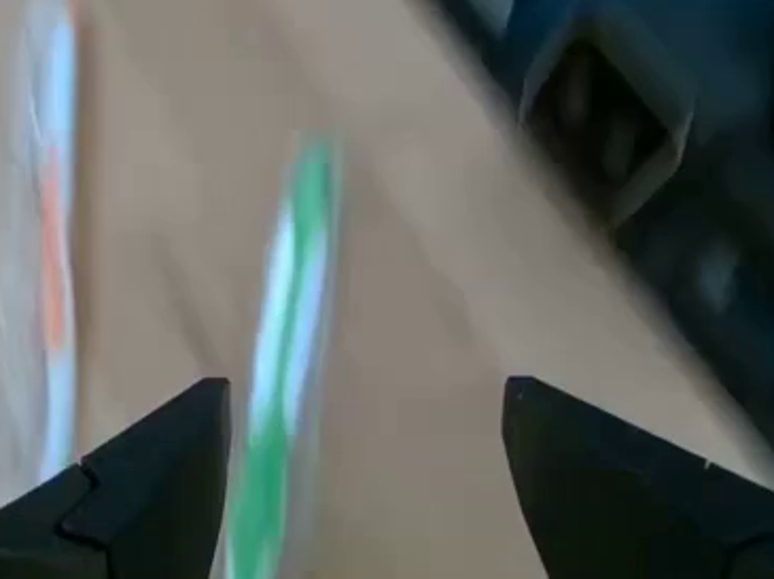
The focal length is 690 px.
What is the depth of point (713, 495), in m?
0.07
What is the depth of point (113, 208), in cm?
19.6
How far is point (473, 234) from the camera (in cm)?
19.3
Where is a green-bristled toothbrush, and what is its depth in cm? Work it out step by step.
Location: (283, 420)
Endpoints: (250, 393), (315, 403)
Span in pixels = √((315 − 250)² + (403 − 393)²) = 66 px
Physical span ≈ 1.7 cm
Depth = focal length × physical span / span in pixels = 690 × 1.7 / 66 = 17.8 cm
